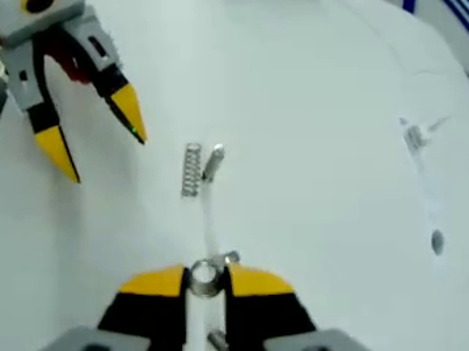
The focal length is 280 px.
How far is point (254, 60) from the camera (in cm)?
37.5
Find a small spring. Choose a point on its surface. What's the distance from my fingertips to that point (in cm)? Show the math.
Where the fingertips would meet: pixel (215, 261), depth ≈ 12.5 cm
Small spring: pixel (193, 149), depth ≈ 27.8 cm
Forward = object depth − fingertip depth = 27.8 − 12.5 = 15.3 cm
Right of the fingertips ≈ -1.9 cm
Down from the fingertips ≈ -4.8 cm
Distance = √(forward² + right² + down²) = √(15.3² + (-1.9)² + (-4.8)²) = 16.1 cm
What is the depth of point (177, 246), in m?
0.236
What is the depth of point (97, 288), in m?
0.201
